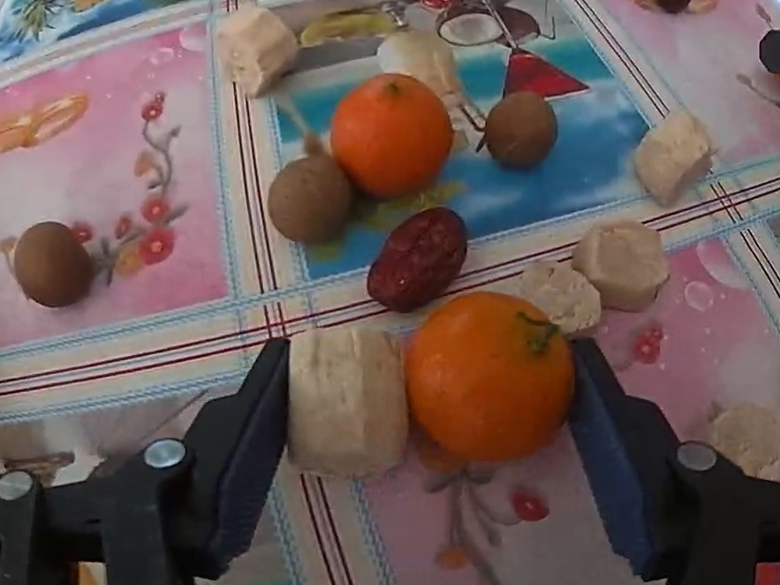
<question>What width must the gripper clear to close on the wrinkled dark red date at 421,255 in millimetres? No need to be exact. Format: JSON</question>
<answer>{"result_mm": 19}</answer>
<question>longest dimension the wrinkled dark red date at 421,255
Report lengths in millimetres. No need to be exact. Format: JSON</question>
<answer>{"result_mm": 29}</answer>
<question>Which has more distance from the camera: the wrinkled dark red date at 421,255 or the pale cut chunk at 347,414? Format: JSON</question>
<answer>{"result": "wrinkled dark red date"}</answer>
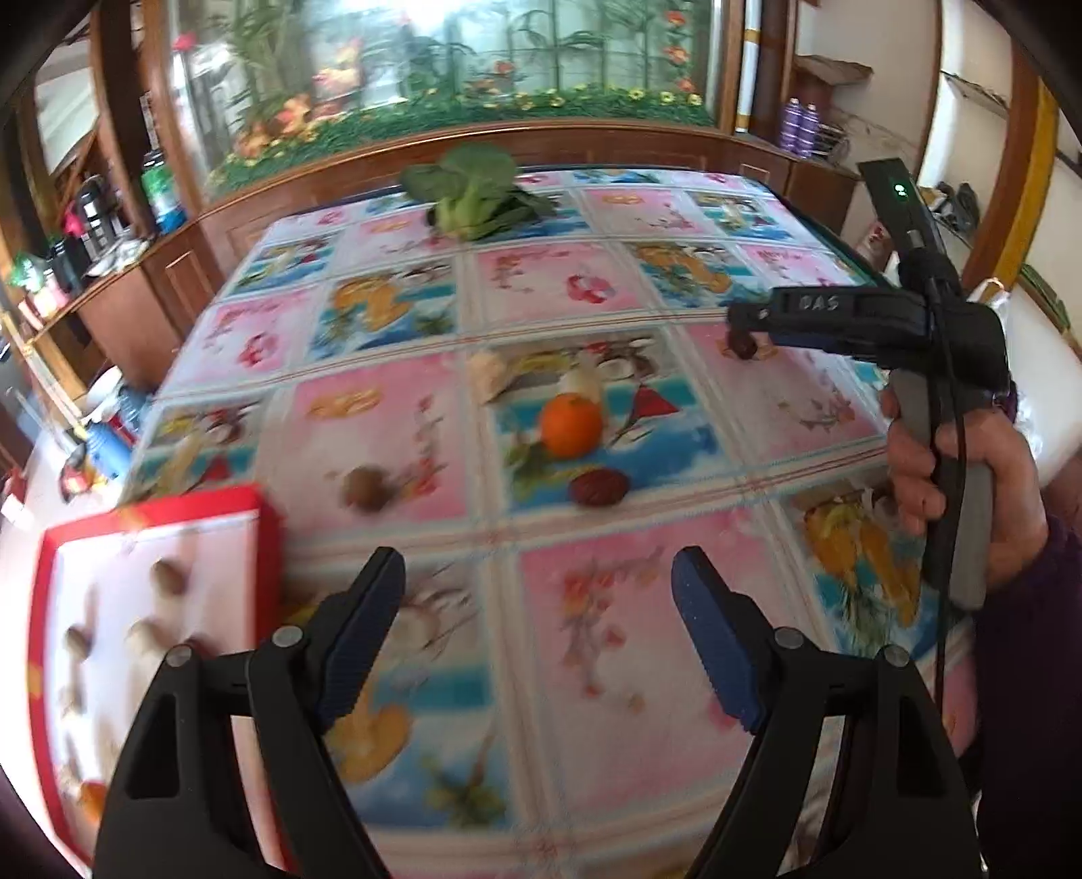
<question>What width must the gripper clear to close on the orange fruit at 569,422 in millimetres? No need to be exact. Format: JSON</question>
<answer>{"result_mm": 32}</answer>
